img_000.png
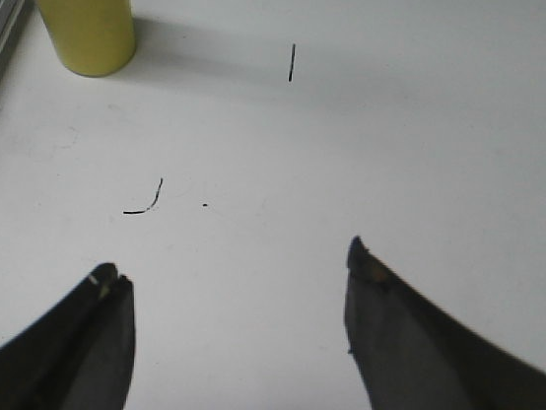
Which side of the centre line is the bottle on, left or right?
left
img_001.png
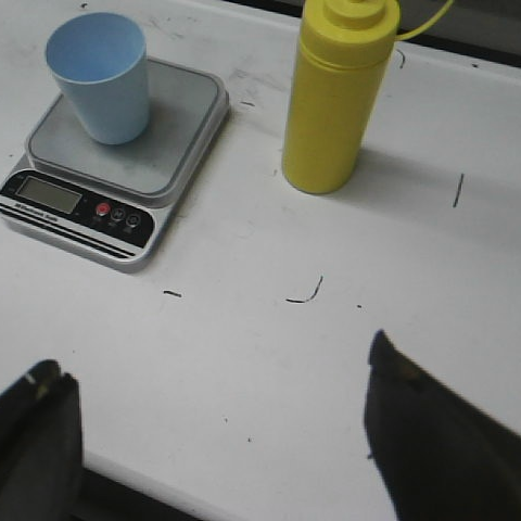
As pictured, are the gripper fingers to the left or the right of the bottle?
left
